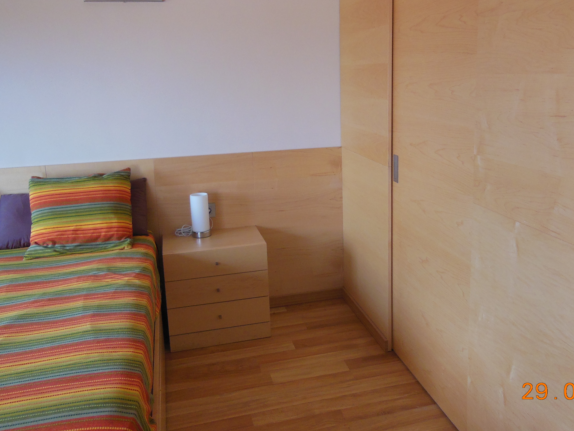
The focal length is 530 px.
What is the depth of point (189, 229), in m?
3.11
